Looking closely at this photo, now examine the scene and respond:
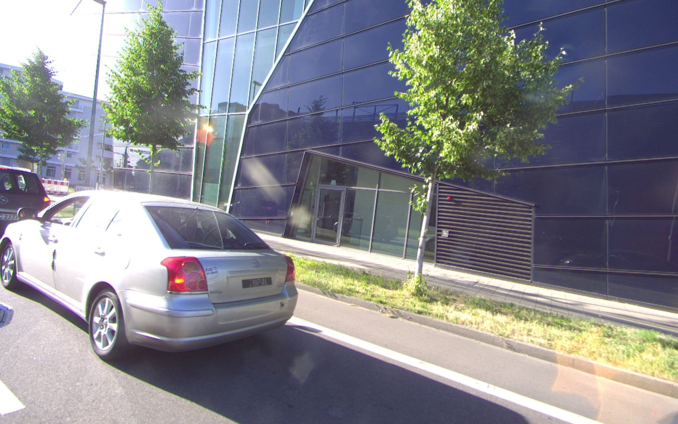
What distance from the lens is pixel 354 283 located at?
25.4ft

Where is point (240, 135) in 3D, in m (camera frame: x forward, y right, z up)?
(16.33, -4.67, 3.87)

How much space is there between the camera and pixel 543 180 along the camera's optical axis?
32.1 ft

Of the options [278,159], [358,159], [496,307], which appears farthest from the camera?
[278,159]

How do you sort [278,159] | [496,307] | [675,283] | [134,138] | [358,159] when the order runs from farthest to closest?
[278,159]
[358,159]
[134,138]
[675,283]
[496,307]

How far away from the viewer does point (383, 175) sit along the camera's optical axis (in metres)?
14.7

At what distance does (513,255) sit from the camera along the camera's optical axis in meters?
12.0

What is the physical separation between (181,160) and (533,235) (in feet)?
55.0

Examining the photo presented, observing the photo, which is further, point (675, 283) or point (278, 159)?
point (278, 159)

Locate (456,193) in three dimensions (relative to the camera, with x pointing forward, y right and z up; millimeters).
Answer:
(11073, 3682, 858)

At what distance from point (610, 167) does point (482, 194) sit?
3.13 m

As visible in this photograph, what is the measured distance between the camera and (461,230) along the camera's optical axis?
10.9m

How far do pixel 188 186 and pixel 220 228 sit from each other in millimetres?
15782

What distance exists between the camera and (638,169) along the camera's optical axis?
869cm

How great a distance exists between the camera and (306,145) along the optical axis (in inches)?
561

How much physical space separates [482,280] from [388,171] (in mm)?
4658

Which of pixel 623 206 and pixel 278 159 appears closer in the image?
pixel 623 206

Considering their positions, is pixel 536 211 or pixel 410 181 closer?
pixel 536 211

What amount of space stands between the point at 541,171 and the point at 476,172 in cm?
412

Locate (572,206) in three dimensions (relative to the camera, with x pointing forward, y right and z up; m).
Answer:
(9.38, 6.26, 0.38)

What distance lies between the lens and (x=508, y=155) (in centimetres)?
614

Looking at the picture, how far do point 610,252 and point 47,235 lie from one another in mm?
11389

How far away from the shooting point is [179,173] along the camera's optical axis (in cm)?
1854
